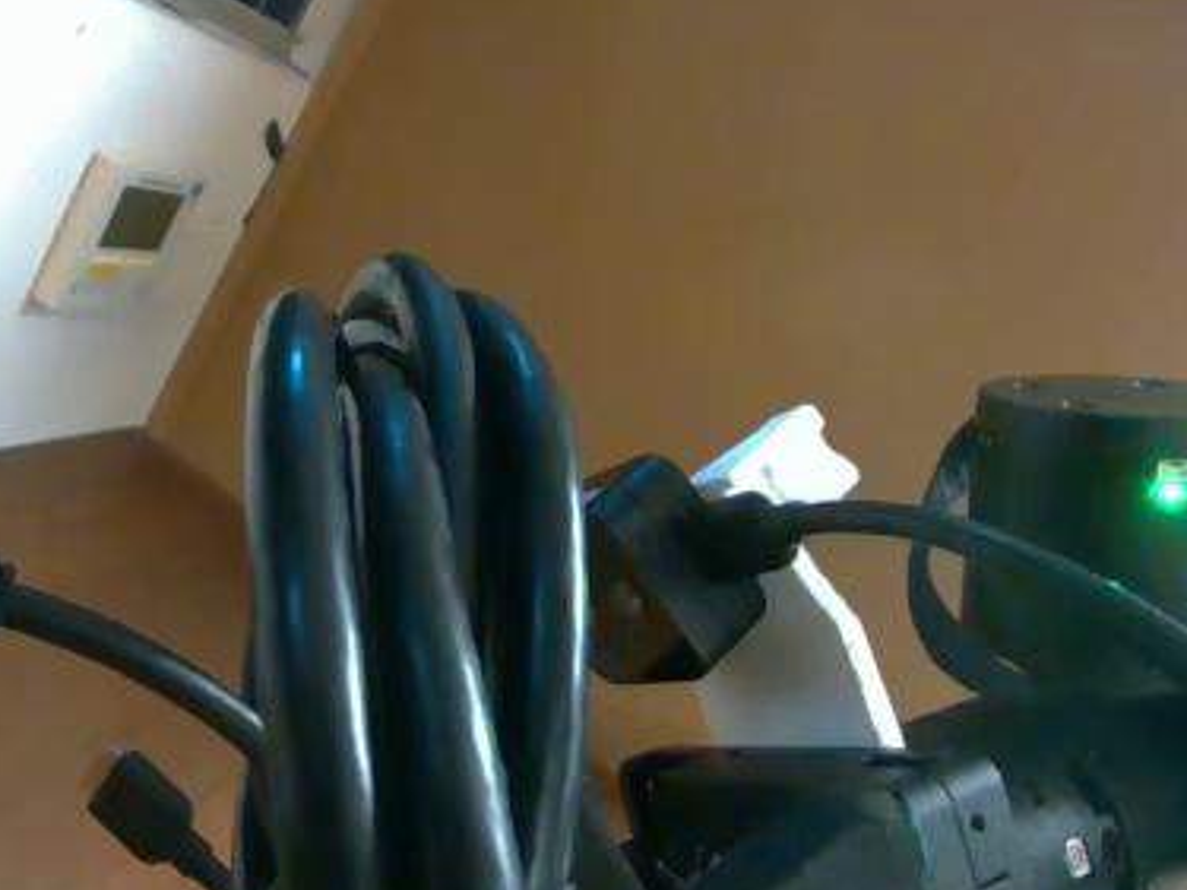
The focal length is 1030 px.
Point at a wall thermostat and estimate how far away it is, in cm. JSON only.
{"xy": [125, 216], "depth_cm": 77.2}
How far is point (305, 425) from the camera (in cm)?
7.0
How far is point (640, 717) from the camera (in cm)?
87.8
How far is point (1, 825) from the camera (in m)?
0.515
